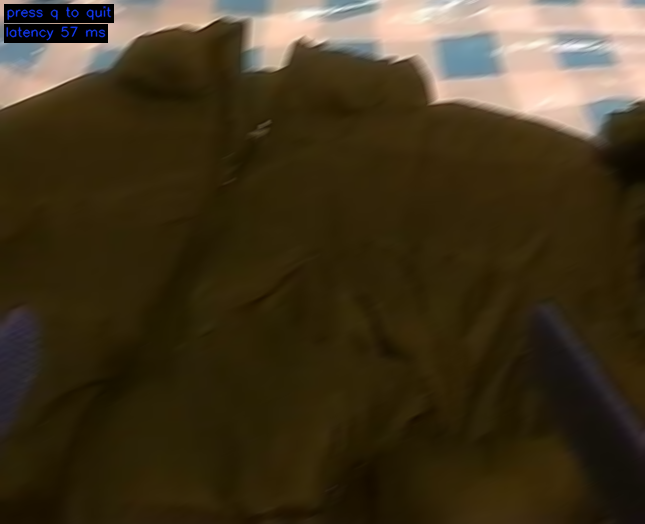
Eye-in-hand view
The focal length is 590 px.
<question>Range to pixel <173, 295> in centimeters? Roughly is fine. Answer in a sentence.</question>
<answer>Looking through the camera, pixel <173, 295> is about 30 cm away.</answer>
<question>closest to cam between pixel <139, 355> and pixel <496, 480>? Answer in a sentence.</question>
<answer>From the camera's viewpoint, the closer of pixel <139, 355> and pixel <496, 480> is pixel <496, 480>.</answer>
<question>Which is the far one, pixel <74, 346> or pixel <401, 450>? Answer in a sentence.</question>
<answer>Between pixel <74, 346> and pixel <401, 450>, the one lying at greater depth is pixel <74, 346>.</answer>
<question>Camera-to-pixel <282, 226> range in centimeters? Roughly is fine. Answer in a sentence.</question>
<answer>The estimated depth of pixel <282, 226> from the camera is 34 cm.</answer>
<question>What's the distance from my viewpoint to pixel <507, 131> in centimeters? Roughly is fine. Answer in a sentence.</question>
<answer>The range from the camera to pixel <507, 131> is 39 cm.</answer>
